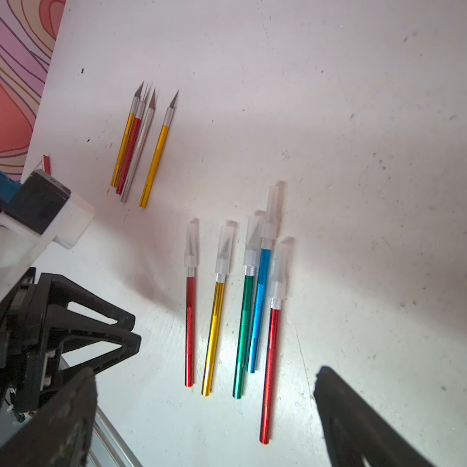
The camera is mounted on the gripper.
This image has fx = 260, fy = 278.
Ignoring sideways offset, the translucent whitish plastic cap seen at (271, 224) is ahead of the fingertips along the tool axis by 13.2 cm.
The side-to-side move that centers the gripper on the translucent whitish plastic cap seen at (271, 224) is 5.0 cm to the right.
